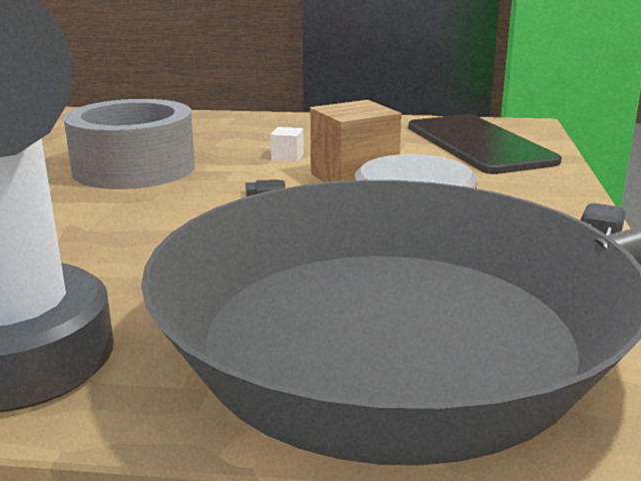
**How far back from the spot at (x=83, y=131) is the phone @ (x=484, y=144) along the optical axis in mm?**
Approximately 92 mm.

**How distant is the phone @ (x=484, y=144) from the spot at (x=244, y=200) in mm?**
Approximately 305 mm.

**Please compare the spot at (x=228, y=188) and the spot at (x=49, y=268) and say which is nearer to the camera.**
The spot at (x=49, y=268).

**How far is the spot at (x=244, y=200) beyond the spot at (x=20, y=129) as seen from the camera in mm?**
Approximately 149 mm.

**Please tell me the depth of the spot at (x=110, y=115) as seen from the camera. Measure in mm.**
Approximately 656 mm.

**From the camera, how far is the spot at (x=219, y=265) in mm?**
Approximately 423 mm.

